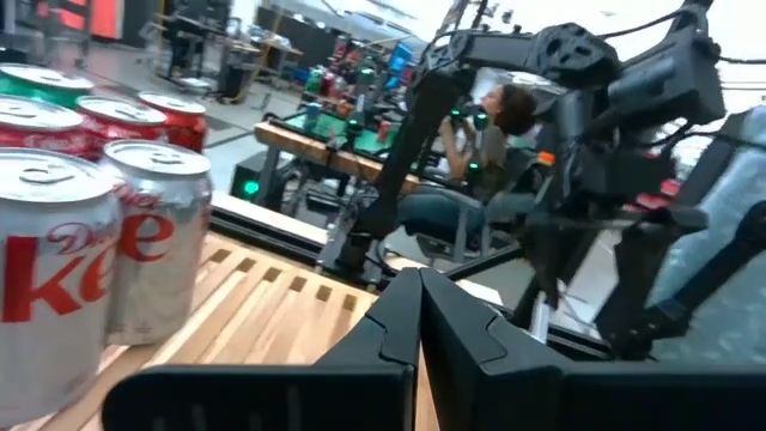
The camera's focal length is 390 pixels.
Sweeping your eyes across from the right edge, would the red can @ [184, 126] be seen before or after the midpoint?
After
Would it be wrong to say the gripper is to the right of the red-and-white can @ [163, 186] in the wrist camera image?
No
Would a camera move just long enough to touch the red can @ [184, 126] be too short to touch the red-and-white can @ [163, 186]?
No
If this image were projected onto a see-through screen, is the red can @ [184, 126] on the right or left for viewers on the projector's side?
Left
